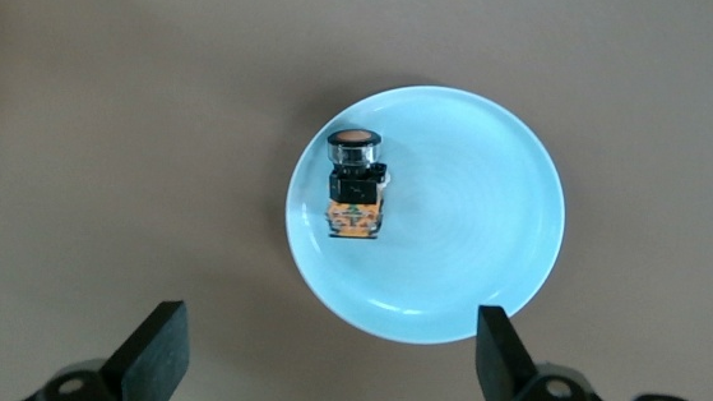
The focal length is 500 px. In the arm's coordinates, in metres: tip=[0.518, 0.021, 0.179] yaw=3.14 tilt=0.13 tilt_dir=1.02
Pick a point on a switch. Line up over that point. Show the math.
Switch: pixel (355, 185)
Spot straight below the gripper: (365, 179)
Error right in the picture ≈ -0.006 m
Error up in the picture ≈ -0.004 m
Picture right, in the arm's axes = (cos(yaw), sin(yaw)) = (cos(3.14), sin(3.14)) = (-1.000, 0.002)
Picture up, in the arm's axes = (-sin(yaw), cos(yaw)) = (-0.002, -1.000)
Move = error right × picture right + error up × picture up = -0.006 × (-1.000, 0.002) + (-0.004) × (-0.002, -1.000) = (0.006, 0.004) m
Target = tip + move = (0.518, 0.021) + (0.006, 0.004) = (0.524, 0.025) m
Distance to move = √(0.006² + 0.004²) = 0.007 m
Lined up before moving (within 0.02 m)? 0.007 < 0.02, so yes
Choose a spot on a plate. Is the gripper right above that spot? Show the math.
Plate: pixel (468, 238)
Spot straight below the gripper: (365, 179)
Error right in the picture ≈ 0.070 m
Error up in the picture ≈ -0.052 m
Picture right, in the arm's axes = (cos(yaw), sin(yaw)) = (cos(3.14), sin(3.14)) = (-1.000, 0.002)
Picture up, in the arm's axes = (-sin(yaw), cos(yaw)) = (-0.002, -1.000)
Move = error right × picture right + error up × picture up = 0.070 × (-1.000, 0.002) + (-0.052) × (-0.002, -1.000) = (-0.070, 0.052) m
Target = tip + move = (0.518, 0.021) + (-0.070, 0.052) = (0.448, 0.073) m
Distance to move = √((-0.070)² + 0.052²) = 0.087 m
Lined up (within 0.02 m)? 0.087 ≥ 0.02, so no
